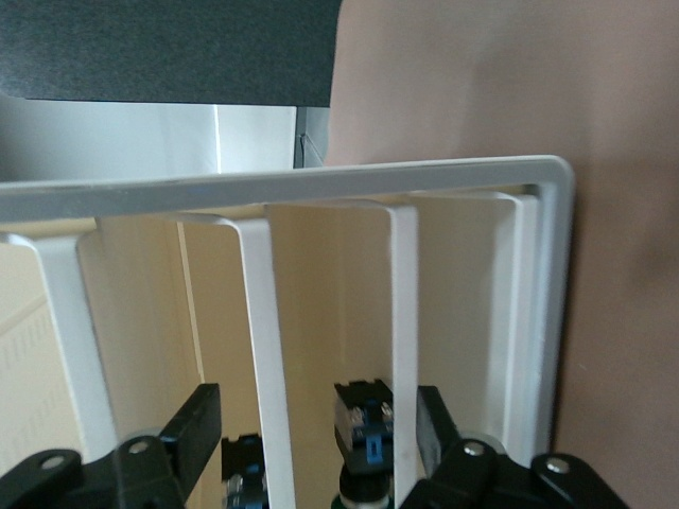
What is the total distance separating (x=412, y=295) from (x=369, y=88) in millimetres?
341

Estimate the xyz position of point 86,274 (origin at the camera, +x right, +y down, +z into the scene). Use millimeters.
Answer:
(-94, 6, 149)

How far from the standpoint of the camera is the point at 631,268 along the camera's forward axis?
182 millimetres

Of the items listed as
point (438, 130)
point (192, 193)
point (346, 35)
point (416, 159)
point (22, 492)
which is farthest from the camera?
point (346, 35)

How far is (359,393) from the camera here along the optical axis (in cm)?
23.0

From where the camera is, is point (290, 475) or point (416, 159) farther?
point (416, 159)

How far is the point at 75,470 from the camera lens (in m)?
0.10

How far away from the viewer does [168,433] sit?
0.390 feet

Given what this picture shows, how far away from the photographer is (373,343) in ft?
0.75

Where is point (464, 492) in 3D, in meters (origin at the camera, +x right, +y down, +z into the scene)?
(0.026, 0.049, 0.086)

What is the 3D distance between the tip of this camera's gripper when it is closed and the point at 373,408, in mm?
64

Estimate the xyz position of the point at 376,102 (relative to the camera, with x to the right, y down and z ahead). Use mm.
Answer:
(36, -171, 447)

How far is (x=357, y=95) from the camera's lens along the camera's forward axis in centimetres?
50.0

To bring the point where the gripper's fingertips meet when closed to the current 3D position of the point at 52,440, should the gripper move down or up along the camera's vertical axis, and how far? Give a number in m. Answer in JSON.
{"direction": "down", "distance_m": 0.048}

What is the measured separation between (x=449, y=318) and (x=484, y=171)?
0.13 m

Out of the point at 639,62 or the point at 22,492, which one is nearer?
the point at 22,492

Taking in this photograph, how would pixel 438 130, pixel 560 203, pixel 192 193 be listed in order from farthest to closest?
pixel 438 130 → pixel 560 203 → pixel 192 193

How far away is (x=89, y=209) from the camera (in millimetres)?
142

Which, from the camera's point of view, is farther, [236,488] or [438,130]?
[438,130]

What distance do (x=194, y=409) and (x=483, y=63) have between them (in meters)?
0.27

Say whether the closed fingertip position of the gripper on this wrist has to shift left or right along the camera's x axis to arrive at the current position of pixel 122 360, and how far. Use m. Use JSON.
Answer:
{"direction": "left", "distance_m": 0.086}

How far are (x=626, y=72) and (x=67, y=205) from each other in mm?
231

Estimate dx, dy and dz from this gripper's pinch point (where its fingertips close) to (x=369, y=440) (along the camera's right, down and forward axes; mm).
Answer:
(25, 34, 53)

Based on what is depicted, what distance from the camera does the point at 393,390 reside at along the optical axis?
221 millimetres

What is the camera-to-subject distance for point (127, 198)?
0.14 metres

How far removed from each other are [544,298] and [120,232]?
0.705 feet

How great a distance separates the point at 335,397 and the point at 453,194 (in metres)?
0.13
